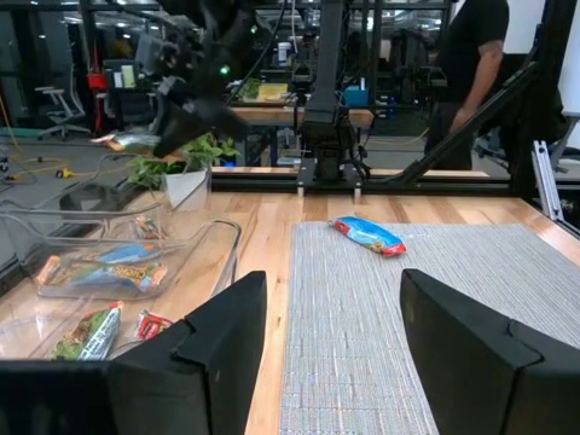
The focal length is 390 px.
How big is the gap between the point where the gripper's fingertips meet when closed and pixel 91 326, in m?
0.311

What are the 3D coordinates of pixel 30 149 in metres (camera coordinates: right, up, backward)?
(-3.230, 0.851, -4.949)

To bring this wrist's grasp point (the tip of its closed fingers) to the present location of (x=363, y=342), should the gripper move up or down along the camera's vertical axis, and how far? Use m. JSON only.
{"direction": "down", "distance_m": 0.094}

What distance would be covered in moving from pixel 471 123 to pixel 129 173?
59.8 cm

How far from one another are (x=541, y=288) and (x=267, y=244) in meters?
0.341

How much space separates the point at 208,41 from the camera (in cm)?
45.2

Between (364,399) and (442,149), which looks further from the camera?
(442,149)

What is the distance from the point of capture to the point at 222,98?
47.8cm

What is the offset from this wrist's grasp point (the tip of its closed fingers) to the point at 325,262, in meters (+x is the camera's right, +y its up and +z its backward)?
(0.032, -0.037, -0.386)

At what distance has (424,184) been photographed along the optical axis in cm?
75.3

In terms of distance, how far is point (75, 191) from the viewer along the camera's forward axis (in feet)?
2.181

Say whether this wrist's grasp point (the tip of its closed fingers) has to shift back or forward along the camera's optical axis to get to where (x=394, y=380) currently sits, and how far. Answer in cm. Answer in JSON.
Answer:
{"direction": "forward", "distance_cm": 20.0}

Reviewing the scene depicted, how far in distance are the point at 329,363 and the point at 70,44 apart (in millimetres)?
5130

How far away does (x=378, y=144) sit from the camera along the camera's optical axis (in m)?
3.507

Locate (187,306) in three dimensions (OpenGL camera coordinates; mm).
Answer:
(-106, -93, -410)

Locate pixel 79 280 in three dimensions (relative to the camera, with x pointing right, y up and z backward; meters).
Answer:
(-0.232, -0.070, -0.436)

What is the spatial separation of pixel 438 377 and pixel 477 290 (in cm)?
39.3

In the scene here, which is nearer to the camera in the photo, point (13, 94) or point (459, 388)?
point (459, 388)

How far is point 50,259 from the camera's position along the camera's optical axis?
46.5 centimetres

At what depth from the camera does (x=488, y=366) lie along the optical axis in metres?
0.064

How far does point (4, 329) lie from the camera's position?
37.3 centimetres

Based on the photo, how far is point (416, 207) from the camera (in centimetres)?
68.4

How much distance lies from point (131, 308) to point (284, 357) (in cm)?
17.3

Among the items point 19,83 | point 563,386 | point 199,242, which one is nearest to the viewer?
point 563,386

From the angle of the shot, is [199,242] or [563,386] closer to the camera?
[563,386]

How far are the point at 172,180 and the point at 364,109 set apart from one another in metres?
1.511

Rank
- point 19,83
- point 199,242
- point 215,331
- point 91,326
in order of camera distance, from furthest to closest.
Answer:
1. point 19,83
2. point 199,242
3. point 91,326
4. point 215,331
